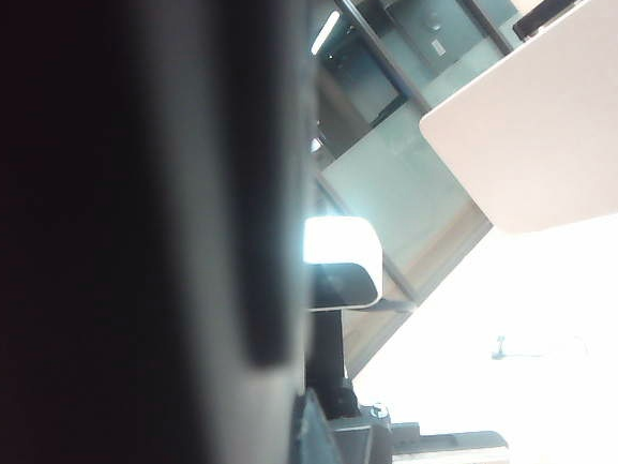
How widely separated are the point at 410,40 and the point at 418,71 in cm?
20.8

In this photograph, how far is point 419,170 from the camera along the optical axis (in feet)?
10.839

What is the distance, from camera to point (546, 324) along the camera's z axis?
26.41 inches

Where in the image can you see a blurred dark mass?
[114, 223]

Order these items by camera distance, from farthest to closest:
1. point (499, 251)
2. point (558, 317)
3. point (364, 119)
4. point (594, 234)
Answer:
point (364, 119) → point (499, 251) → point (594, 234) → point (558, 317)

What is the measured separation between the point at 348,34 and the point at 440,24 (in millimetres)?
623

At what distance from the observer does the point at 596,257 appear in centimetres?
72.0

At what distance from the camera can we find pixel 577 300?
0.666m

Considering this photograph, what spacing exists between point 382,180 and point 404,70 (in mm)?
712

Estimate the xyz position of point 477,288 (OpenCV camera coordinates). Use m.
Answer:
(0.316, 0.107, 0.911)

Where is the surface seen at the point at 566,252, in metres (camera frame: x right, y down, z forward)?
(0.424, 0.034, 0.796)

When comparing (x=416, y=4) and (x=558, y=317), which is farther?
(x=416, y=4)

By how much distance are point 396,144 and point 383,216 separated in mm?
502

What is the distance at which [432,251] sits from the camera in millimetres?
3304

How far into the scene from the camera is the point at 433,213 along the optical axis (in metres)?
3.326

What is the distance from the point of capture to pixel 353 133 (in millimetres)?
3055

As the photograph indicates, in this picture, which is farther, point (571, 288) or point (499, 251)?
point (499, 251)

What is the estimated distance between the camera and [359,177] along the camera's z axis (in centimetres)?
319.3

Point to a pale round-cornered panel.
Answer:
(553, 126)
